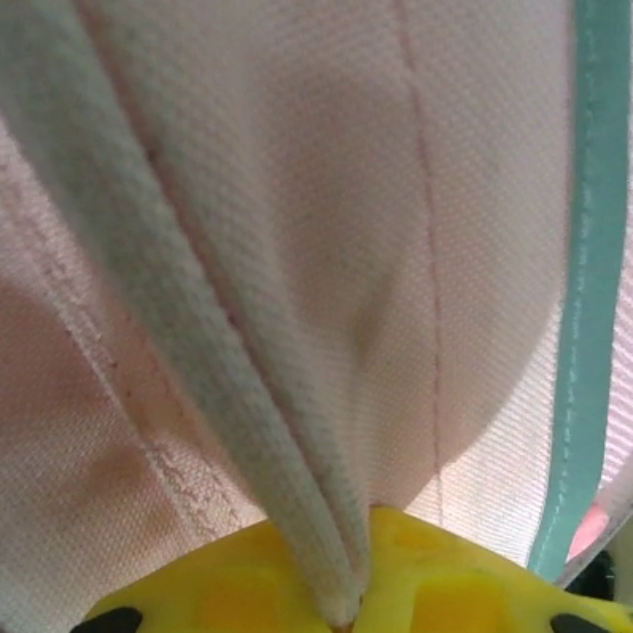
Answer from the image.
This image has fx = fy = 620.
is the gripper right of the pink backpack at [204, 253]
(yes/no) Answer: Yes
